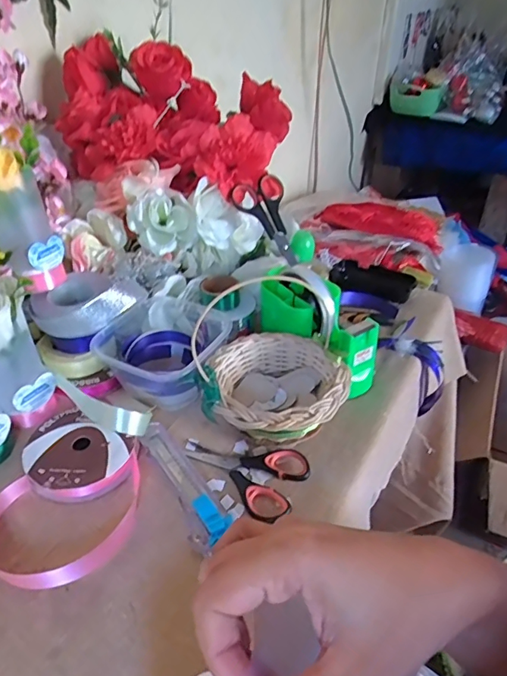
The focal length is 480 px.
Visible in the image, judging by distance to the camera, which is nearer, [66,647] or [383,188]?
[66,647]

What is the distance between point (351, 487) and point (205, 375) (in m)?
0.159

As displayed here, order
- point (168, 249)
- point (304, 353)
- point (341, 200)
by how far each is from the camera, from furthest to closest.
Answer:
point (341, 200)
point (168, 249)
point (304, 353)

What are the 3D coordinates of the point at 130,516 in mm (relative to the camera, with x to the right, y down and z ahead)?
(-99, 143, 384)

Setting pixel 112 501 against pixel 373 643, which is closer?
pixel 373 643

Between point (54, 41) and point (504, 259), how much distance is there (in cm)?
127.6

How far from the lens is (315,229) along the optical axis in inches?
42.81

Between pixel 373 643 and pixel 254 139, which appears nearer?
pixel 373 643

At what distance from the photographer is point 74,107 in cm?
52.7

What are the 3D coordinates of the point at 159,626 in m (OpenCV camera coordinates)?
(-0.063, 0.193, 0.320)

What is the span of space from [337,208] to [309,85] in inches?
14.81

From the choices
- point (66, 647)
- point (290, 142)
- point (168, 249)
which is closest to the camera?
point (66, 647)

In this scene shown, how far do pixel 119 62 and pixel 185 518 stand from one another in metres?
0.560

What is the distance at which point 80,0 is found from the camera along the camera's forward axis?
626 millimetres

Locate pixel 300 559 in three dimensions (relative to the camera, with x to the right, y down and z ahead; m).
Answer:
(0.019, 0.089, 0.193)

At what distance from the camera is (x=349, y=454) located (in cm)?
43.4

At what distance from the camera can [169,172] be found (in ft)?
1.791

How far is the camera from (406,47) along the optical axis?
1812mm

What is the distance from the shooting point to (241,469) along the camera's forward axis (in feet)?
1.365

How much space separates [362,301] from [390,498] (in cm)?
35.7

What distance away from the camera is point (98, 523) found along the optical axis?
38.1 cm

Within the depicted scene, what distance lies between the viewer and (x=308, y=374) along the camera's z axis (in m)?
0.472

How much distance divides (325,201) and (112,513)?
959mm
